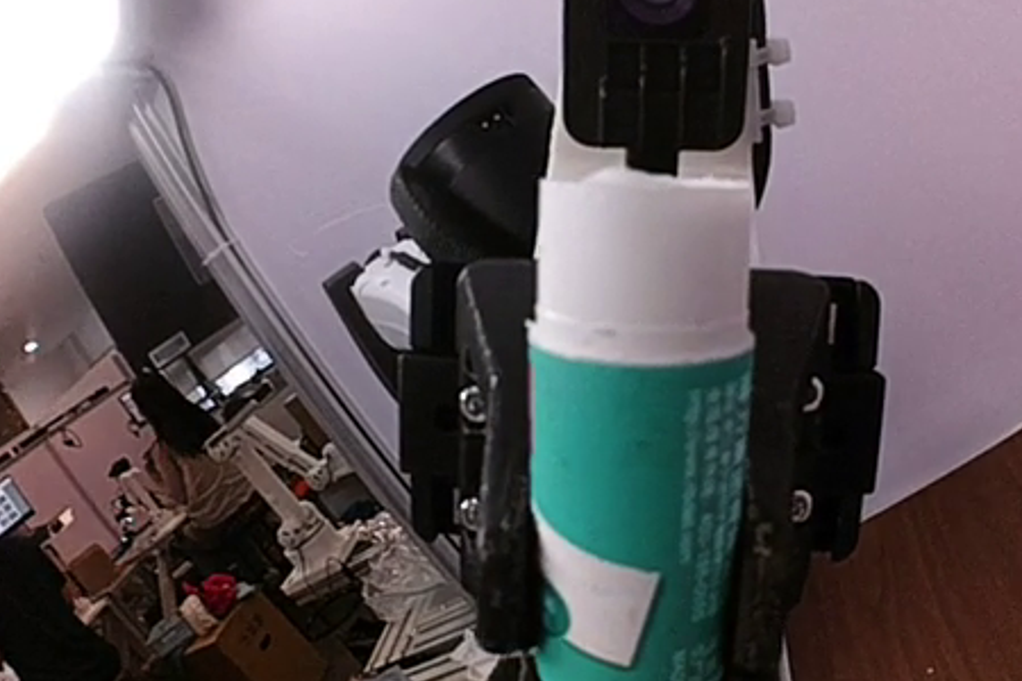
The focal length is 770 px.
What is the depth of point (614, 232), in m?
0.070
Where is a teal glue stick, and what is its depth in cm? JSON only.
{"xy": [641, 341], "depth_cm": 7.0}
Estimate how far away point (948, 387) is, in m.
0.665
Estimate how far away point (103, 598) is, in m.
2.552
